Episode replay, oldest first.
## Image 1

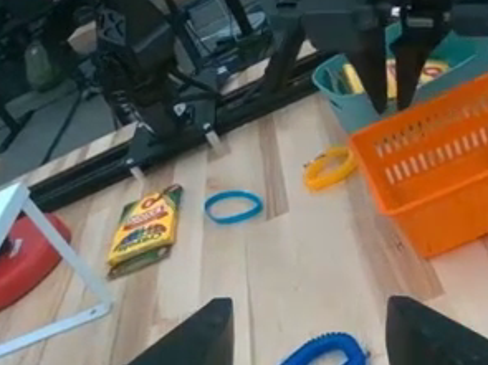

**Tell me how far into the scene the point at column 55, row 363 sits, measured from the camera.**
Around 17.6 in.

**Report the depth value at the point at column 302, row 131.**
About 23.0 in from the camera.

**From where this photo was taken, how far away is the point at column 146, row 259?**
Its depth is about 20.3 in.

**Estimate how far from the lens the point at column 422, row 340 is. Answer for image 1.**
Roughly 3.3 in from the viewpoint.

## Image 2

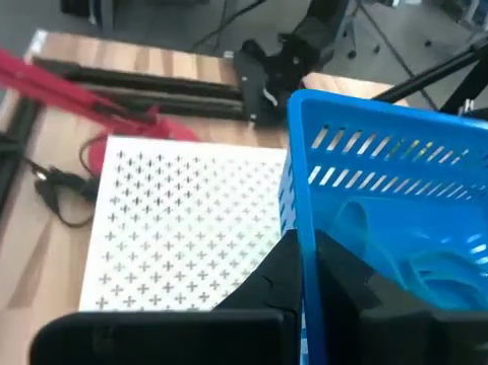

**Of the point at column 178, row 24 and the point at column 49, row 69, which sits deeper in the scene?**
The point at column 178, row 24 is the farther one.

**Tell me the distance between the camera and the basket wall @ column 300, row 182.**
Maybe 4.2 in.

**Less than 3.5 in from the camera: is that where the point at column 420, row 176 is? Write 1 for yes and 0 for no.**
0

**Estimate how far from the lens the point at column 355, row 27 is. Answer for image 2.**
It's 108.1 in away.

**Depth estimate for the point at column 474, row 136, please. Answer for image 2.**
About 5.8 in from the camera.

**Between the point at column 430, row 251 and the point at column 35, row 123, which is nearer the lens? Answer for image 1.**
The point at column 430, row 251 is closer to the camera.

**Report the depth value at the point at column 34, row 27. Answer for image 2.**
That's 66.1 in.

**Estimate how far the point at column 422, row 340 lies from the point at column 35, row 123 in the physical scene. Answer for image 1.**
approx 171.4 in

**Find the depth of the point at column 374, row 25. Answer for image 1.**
13.2 in.

